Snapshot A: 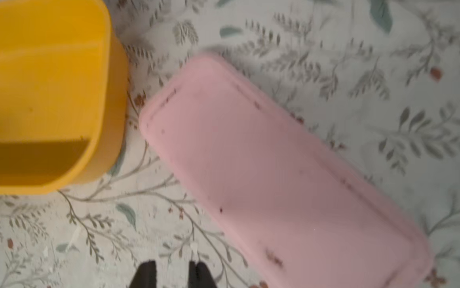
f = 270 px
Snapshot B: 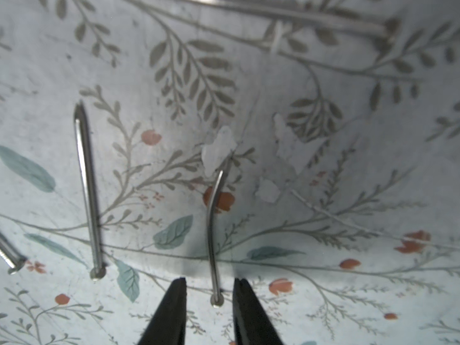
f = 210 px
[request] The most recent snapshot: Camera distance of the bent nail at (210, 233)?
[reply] 9.1 centimeters, roughly.
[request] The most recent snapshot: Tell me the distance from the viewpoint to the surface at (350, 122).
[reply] About 7.1 centimeters from the camera.
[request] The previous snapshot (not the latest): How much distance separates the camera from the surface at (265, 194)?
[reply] I'd estimate 20.6 centimeters.
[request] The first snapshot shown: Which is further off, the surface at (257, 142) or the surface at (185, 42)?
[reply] The farther one is the surface at (185, 42).
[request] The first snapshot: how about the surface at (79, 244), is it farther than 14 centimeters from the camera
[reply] yes
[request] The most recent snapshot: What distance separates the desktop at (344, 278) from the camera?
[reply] I'd estimate 10.6 centimeters.
